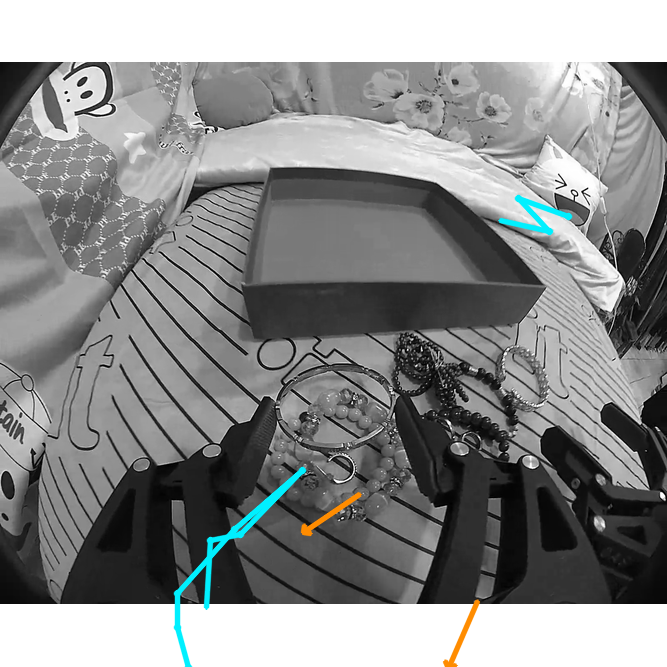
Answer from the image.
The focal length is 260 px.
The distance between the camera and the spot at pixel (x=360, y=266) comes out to 22.7cm.
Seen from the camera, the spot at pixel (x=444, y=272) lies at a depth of 23.8cm.
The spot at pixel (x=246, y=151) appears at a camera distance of 35.2cm.
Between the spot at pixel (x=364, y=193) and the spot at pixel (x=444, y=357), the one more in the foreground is the spot at pixel (x=444, y=357).
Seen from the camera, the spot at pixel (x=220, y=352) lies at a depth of 15.7cm.
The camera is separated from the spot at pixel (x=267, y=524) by 10.0cm.
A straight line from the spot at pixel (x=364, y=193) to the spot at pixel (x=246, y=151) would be 23.8cm long.
